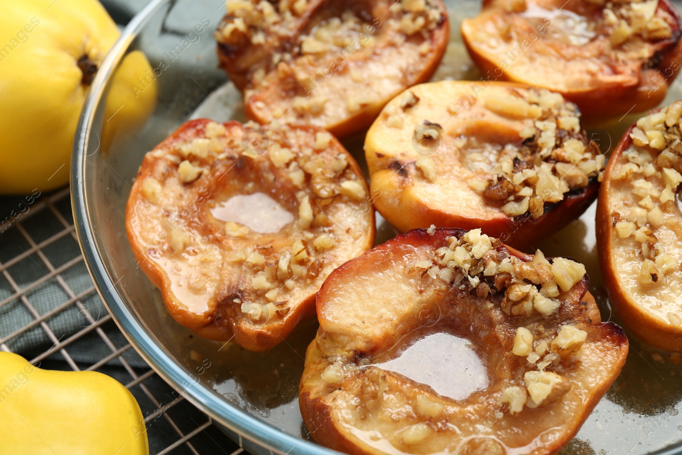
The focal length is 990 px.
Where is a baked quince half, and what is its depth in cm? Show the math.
Location: (246, 226)
Opposite edges: (138, 260), (365, 187)
Size in the image = sqrt((365 - 138)^2 + (260 - 187)^2) = 238 px
Real size: about 7.8 cm
Depth = focal length * real size / size in the image = 990 * 7.8 / 238 = 32.4 cm
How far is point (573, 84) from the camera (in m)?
0.348
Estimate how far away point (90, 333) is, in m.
0.349
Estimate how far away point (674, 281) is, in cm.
29.9
